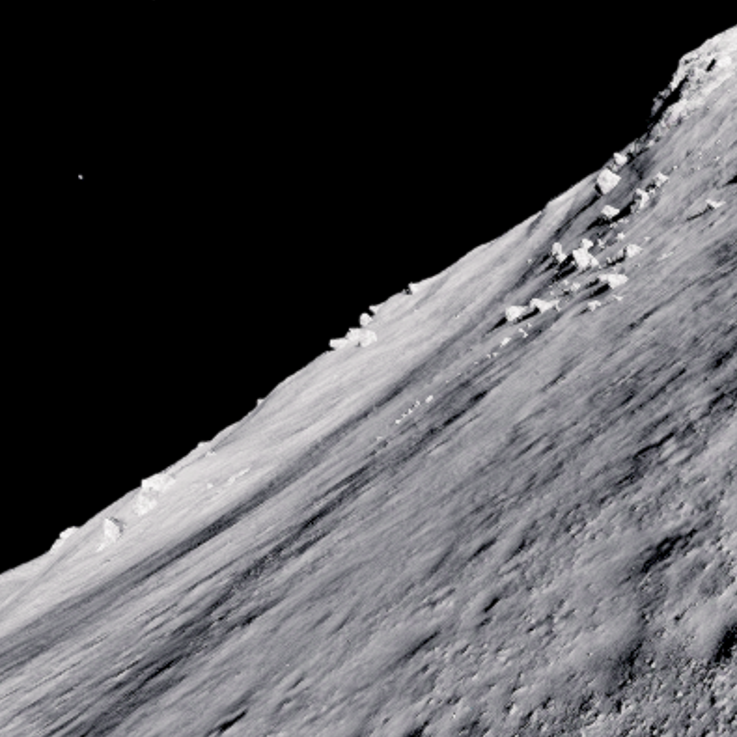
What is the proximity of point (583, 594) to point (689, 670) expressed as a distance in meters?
2.24

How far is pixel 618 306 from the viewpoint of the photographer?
79.8ft

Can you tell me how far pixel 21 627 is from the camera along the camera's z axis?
2122 inches

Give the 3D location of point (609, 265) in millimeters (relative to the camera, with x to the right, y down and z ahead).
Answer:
(16145, -6886, 37631)

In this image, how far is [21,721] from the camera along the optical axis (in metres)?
22.3

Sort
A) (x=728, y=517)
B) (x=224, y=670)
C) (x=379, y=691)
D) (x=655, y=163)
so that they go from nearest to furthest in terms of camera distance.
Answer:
(x=728, y=517) → (x=379, y=691) → (x=224, y=670) → (x=655, y=163)

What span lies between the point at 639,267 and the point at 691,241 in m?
3.19

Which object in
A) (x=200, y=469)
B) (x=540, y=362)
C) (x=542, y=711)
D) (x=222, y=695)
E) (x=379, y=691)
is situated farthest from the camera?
(x=200, y=469)

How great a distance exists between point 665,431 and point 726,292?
806 centimetres

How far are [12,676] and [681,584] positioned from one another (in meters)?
33.1

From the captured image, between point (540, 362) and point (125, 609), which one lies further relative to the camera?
point (125, 609)

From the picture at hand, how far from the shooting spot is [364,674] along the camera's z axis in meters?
10.1

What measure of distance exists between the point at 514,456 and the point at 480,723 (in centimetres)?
843

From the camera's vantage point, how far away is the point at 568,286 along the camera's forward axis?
41592mm

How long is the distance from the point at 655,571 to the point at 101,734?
46.4ft

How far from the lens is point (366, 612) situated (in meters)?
12.3

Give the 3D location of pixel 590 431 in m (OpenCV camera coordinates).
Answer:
(5.02, 1.36, 13.19)

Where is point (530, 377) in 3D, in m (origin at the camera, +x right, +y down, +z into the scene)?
(6.29, 0.26, 22.48)

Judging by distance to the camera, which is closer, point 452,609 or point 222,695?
point 452,609

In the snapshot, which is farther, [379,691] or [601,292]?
[601,292]

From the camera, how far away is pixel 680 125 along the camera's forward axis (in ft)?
224

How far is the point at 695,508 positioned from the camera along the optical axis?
26.3ft

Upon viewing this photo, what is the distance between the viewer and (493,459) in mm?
15950
